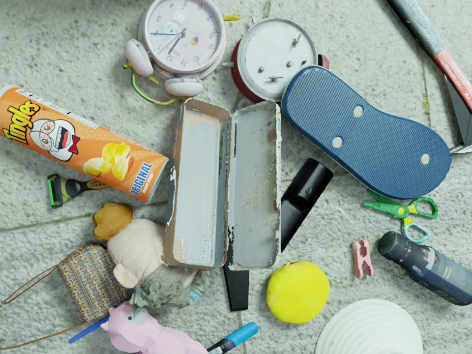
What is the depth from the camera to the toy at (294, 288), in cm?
64.3
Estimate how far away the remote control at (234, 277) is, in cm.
64.0
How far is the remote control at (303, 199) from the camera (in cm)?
64.5
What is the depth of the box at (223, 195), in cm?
55.3
